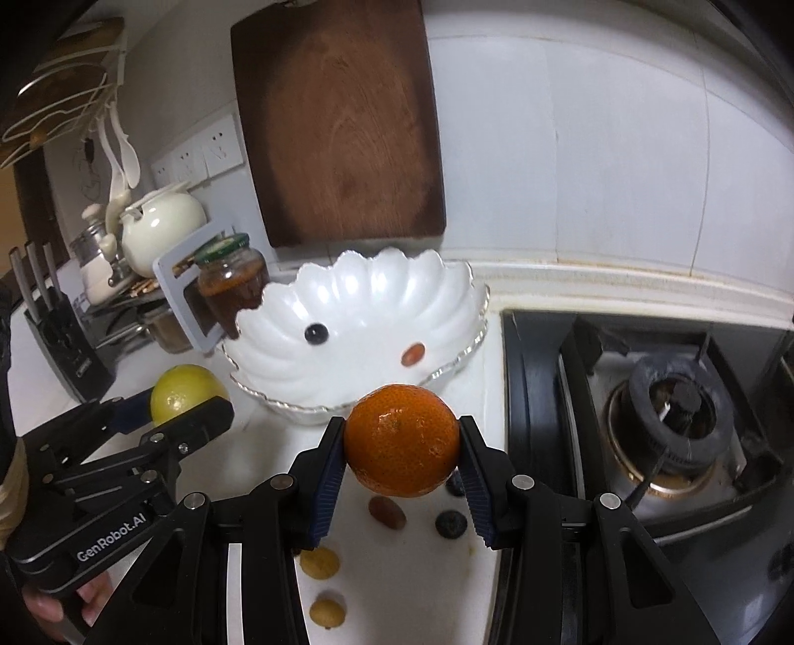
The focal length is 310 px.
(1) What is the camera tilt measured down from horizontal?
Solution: 34 degrees
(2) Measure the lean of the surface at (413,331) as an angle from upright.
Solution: 88 degrees
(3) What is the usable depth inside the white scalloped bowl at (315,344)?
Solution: 60 mm
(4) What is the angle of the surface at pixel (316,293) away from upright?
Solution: 40 degrees
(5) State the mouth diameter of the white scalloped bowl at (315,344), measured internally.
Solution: 266 mm
